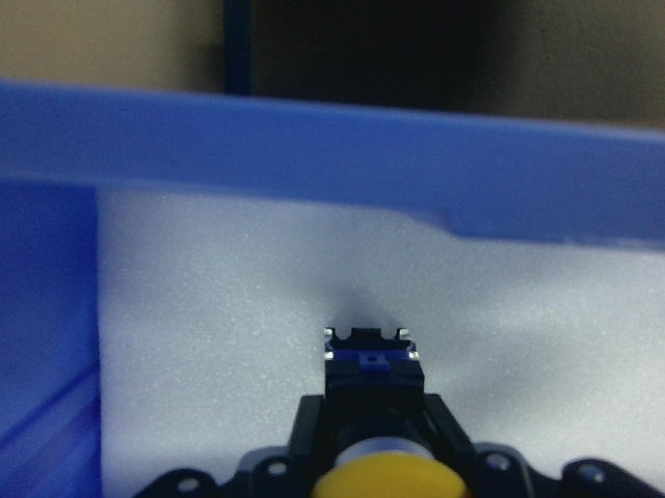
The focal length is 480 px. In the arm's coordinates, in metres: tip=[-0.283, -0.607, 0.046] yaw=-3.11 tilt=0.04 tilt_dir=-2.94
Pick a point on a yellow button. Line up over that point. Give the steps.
Yellow button: at (389, 479)
Going straight down, the gripper lands at: (364, 398)
Gap right in the picture ~ -0.002 m
Gap up in the picture ~ 0.013 m, ignoring height (the point only appears below the landing spot because of the viewpoint)
Picture right, in the arm's axes = (cos(yaw), sin(yaw)) = (cos(-3.11), sin(-3.11)) = (-1.000, -0.032)
Picture up, in the arm's axes = (-sin(yaw), cos(yaw)) = (0.032, -1.000)
Move = gap right * picture right + gap up * picture up = -0.002 * (-1.000, -0.032) + 0.013 * (0.032, -1.000) = (0.002, -0.013) m
Goal = tip + move = (-0.283, -0.607) + (0.002, -0.013) = (-0.281, -0.620) m
Distance to move = sqrt(0.002**2 + (-0.013)**2) = 0.013 m
Lined up already (within 0.02 m)? 0.013 < 0.02, so yes
